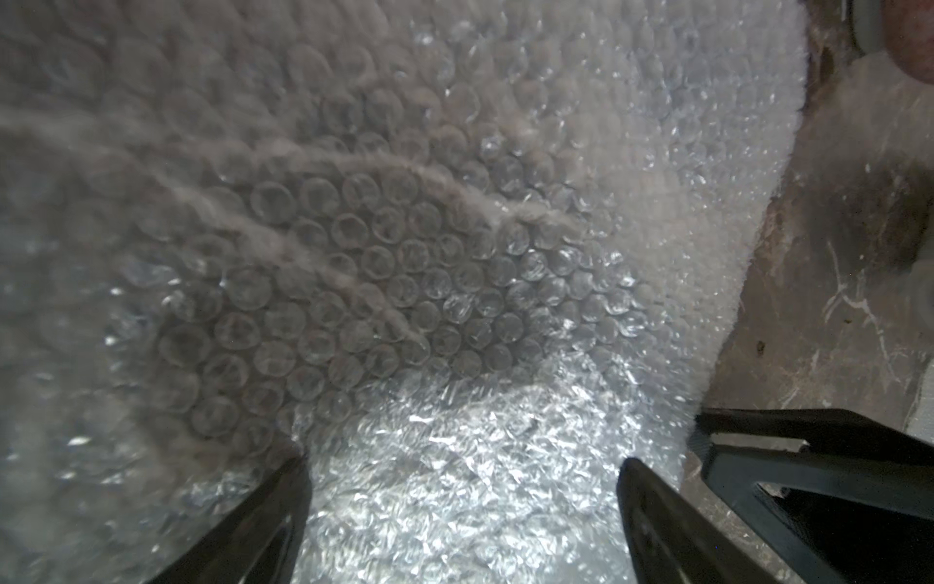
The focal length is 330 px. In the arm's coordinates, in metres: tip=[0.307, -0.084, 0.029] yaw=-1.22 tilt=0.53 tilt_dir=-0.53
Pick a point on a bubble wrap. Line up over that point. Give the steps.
Bubble wrap: at (377, 238)
Going straight down, the gripper lands at: (438, 440)
Error right in the picture ≈ -0.019 m
Error up in the picture ≈ 0.065 m
Picture right, in the arm's axes = (cos(yaw), sin(yaw)) = (cos(-1.22), sin(-1.22)) = (0.344, -0.939)
Picture up, in the arm's axes = (-sin(yaw), cos(yaw)) = (0.939, 0.344)
Move = error right · picture right + error up · picture up = -0.019 · (0.344, -0.939) + 0.065 · (0.939, 0.344) = (0.054, 0.040) m
Target = tip + move = (0.307, -0.084) + (0.054, 0.040) = (0.361, -0.044) m
Distance to move = √(0.054² + 0.040²) = 0.067 m
Lined up already (within 0.02 m)? 0.067 ≥ 0.02, so no
